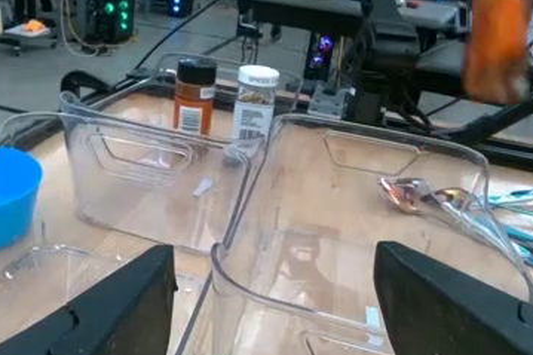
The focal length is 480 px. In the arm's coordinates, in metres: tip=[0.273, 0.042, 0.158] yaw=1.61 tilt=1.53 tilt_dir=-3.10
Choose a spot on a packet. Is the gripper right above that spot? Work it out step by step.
Packet: pixel (493, 3)
Spot straight below the gripper: below the image
Gap right in the image ≈ 0.215 m
Gap up in the image ≈ 0.352 m
Image right, in the arm's axes = (cos(yaw), sin(yaw)) = (cos(1.61), sin(1.61)) = (-0.039, 0.999)
Image up, in the arm's axes = (-sin(yaw), cos(yaw)) = (-0.999, -0.039)
Move = gap right × image right + gap up × image up = 0.215 × (-0.039, 0.999) + 0.352 × (-0.999, -0.039) = (-0.360, 0.201) m
Goal = tip + move = (0.273, 0.042) + (-0.360, 0.201) = (-0.087, 0.243) m
Length of the move = √((-0.360)² + 0.201²) = 0.412 m
Lined up (within 0.02 m)? 0.412 ≥ 0.02, so no
